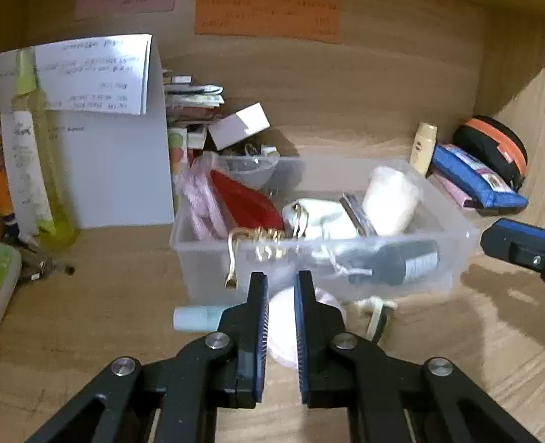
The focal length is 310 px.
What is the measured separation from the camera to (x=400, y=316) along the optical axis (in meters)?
0.251

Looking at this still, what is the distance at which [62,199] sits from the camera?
11.11 inches

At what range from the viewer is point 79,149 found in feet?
0.925

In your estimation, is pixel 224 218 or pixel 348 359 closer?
pixel 348 359

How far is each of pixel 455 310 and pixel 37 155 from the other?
43.2cm

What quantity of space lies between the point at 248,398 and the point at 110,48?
266 millimetres

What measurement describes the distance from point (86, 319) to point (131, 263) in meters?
0.081

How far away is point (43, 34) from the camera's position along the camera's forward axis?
0.917ft

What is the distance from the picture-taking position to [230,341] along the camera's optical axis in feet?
0.257

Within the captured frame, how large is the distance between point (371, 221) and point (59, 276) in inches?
12.72

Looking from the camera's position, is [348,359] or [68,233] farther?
[68,233]

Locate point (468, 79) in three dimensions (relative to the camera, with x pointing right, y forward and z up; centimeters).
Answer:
(37.5, 45.5, 26.6)

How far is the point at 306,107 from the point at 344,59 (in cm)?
9.6

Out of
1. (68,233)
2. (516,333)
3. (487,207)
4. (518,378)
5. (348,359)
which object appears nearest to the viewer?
(348,359)

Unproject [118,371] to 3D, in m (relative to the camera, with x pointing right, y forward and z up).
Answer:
(-0.039, 0.064, -0.038)

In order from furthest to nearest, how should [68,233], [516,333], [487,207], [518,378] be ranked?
[487,207]
[68,233]
[516,333]
[518,378]

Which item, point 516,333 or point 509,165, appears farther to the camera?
point 509,165

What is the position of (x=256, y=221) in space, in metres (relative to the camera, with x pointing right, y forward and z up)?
(-0.012, 0.239, 0.000)

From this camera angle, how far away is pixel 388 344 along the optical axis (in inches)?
8.86

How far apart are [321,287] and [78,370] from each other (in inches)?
8.19

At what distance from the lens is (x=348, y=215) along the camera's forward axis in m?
0.277

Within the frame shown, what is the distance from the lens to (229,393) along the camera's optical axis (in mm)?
67

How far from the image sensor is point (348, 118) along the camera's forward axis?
46.2 cm
